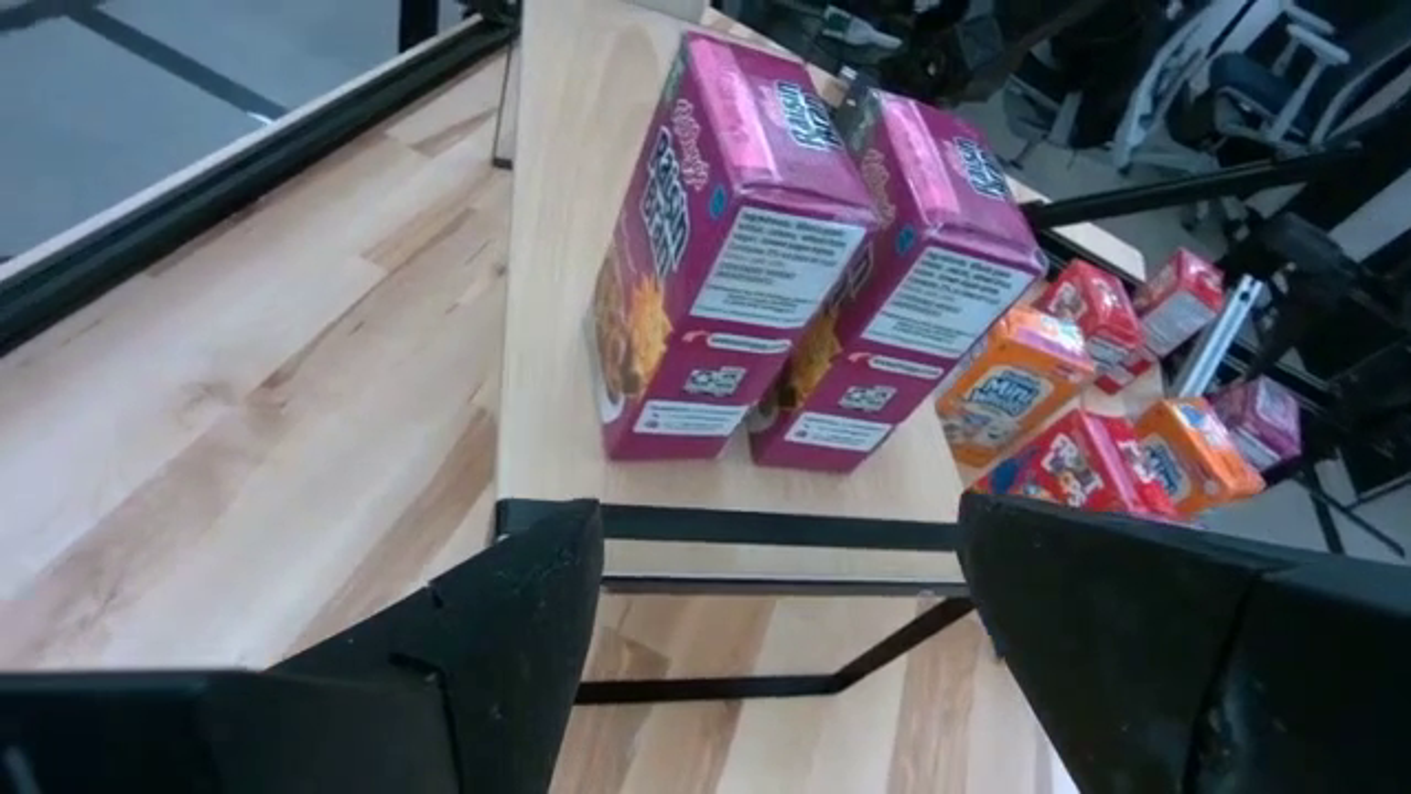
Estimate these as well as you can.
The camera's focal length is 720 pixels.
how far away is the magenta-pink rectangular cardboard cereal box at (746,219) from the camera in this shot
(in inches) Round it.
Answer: 7 in
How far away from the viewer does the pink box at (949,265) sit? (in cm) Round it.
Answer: 20 cm
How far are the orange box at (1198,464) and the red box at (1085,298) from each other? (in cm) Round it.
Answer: 15 cm
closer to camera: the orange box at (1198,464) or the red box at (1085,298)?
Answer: The orange box
